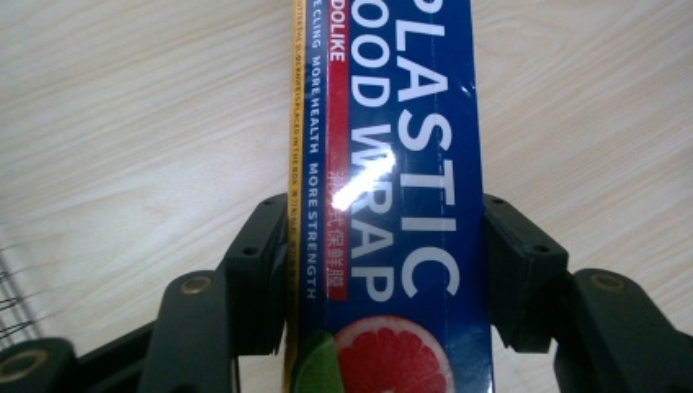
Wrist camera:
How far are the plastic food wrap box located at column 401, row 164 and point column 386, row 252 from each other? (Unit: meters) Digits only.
0.021
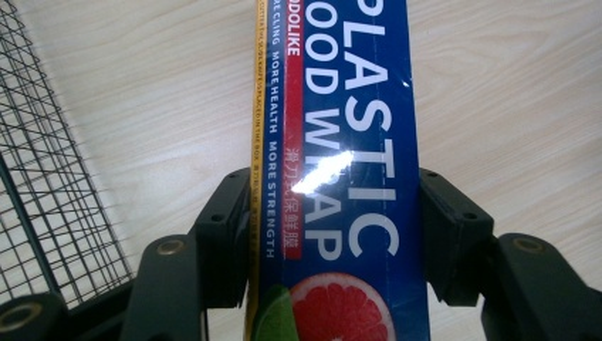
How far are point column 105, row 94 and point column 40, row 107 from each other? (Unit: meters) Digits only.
0.046
